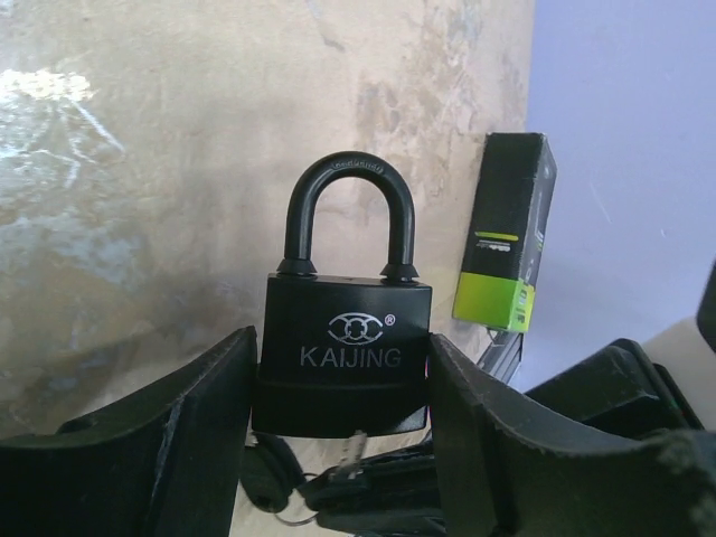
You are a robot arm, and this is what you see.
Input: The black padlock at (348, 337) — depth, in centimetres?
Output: 13.0
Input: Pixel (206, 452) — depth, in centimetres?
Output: 9.4
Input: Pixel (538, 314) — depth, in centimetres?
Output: 67.4
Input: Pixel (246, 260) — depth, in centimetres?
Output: 18.1
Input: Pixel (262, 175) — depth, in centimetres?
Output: 18.1
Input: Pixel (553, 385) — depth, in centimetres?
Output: 16.1
